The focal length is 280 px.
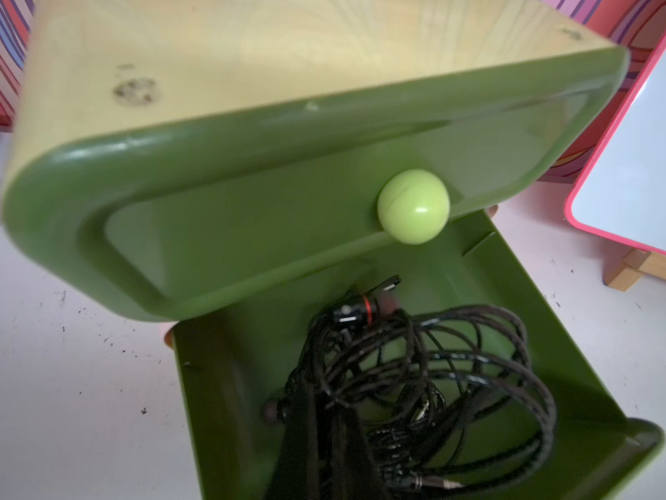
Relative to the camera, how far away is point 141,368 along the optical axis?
236 mm

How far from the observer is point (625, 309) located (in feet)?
0.994

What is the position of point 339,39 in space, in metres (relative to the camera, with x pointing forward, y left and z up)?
(0.080, -0.002, 0.057)

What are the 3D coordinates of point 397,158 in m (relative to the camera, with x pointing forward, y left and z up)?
(0.086, -0.020, 0.026)

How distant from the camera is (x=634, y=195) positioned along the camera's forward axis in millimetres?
270

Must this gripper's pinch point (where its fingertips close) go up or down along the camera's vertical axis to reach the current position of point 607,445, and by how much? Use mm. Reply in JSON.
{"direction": "down", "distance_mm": 39}

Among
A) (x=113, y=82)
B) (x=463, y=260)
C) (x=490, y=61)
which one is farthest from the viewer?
(x=463, y=260)

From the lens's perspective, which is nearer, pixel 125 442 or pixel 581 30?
pixel 581 30

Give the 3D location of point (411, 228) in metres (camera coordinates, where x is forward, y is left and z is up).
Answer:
(0.093, -0.026, 0.007)

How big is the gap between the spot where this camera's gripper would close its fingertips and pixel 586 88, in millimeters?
137

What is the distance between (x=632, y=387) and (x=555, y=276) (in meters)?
0.111

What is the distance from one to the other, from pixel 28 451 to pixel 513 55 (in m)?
0.352

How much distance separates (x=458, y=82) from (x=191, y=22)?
0.076m

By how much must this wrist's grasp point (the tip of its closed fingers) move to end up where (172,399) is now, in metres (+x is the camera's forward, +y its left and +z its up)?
(0.130, 0.129, -0.063)

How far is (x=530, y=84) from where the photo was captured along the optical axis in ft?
0.282

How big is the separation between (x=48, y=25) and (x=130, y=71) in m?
0.034

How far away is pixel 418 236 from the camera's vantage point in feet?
0.310

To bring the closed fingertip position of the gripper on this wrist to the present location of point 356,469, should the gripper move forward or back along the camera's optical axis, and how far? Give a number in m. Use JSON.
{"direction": "back", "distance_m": 0.033}

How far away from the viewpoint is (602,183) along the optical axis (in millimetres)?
274

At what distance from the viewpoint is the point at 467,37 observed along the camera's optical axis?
8.8 centimetres

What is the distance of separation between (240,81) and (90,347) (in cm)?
28.0

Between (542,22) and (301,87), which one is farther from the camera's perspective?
(542,22)

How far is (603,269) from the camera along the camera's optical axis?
0.329 metres

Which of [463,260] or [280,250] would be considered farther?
[463,260]

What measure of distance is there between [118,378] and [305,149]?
0.264 metres

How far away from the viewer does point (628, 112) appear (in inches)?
9.83

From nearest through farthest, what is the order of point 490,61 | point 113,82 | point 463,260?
point 113,82 < point 490,61 < point 463,260
